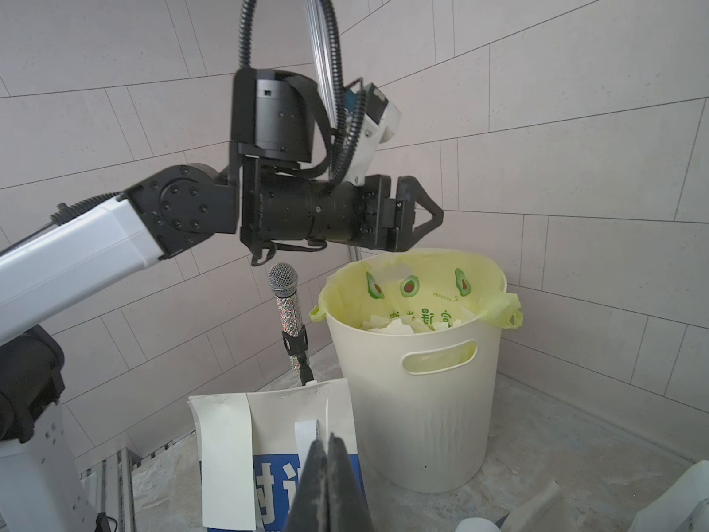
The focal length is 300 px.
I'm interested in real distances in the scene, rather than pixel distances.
### The spot at pixel 430,503 and the spot at pixel 164,248: distance? Reply in plain English.
I'd say 50.8 cm.

### The spot at pixel 262,459 and the spot at pixel 327,268: distance? Reply in plain English.
I'd say 59.4 cm.

### The spot at pixel 633,336 and the spot at pixel 512,508: distance? Reply in plain English.
I'd say 30.1 cm.

### Is it the case that the spot at pixel 512,508 is closer to the camera than the spot at pixel 164,248? Yes or no?
No.

### Does the camera see the spot at pixel 262,459 from a shorter distance than the spot at pixel 633,336? Yes or no?
Yes.

